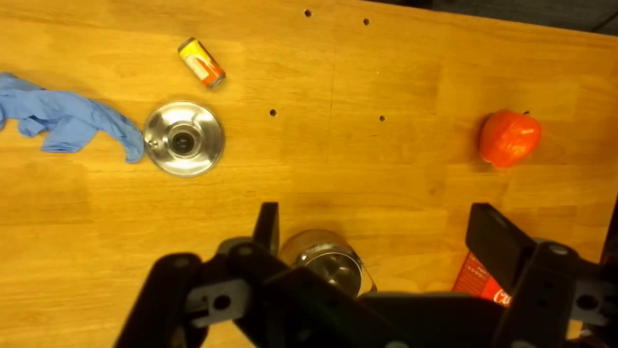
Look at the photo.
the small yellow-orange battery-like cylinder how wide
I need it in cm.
Approximately 2.8 cm.
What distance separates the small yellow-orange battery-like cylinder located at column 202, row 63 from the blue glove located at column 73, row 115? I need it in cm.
15.5 cm
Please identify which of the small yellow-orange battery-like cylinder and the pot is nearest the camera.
Closer: the small yellow-orange battery-like cylinder
